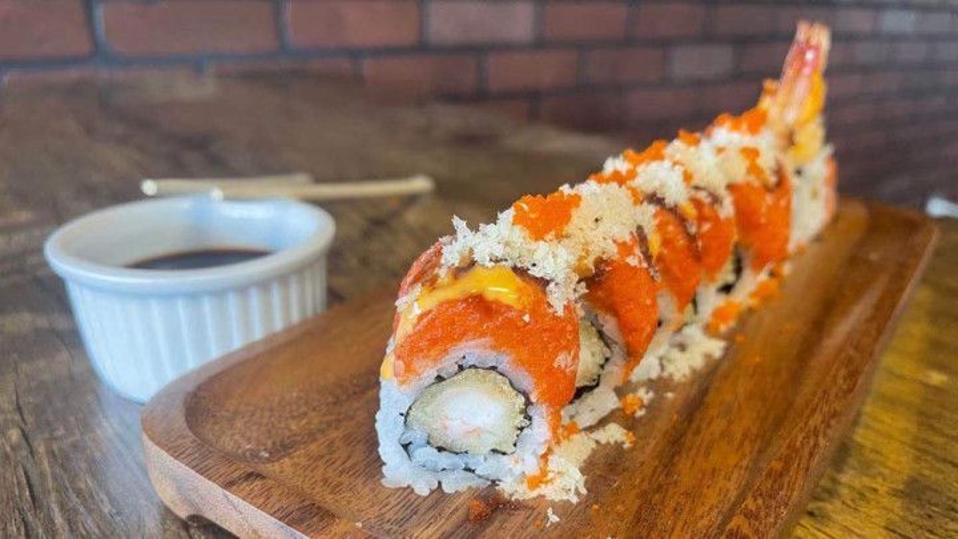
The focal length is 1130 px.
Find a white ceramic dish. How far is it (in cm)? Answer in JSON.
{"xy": [193, 298], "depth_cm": 33.4}
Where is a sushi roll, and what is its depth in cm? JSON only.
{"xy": [600, 294], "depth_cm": 31.5}
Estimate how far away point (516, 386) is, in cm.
29.1
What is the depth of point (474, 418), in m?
0.292
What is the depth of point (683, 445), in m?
0.310
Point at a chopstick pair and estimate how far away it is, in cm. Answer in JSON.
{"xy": [289, 188], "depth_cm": 43.7}
